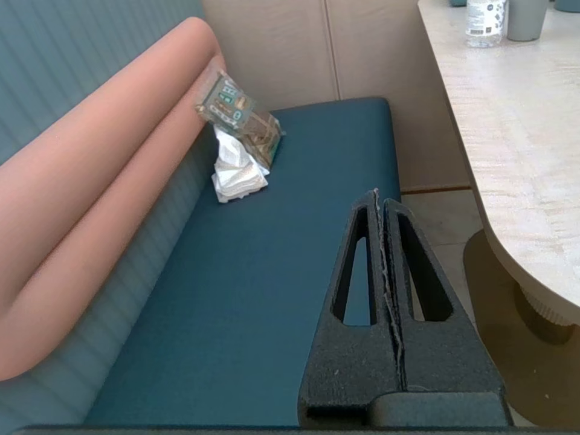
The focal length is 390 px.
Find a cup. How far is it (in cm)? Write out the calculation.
Location: (530, 29)
Opposite edges: (508, 19), (543, 21)
Span in pixels = √((543 - 508)² + (21 - 19)²) = 35 px
Physical span ≈ 6.3 cm
Distance = focal length × physical span / span in pixels = 390 × 6.3 / 35 = 70.2 cm
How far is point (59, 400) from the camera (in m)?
0.59
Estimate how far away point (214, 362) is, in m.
0.66
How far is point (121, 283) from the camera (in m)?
0.75
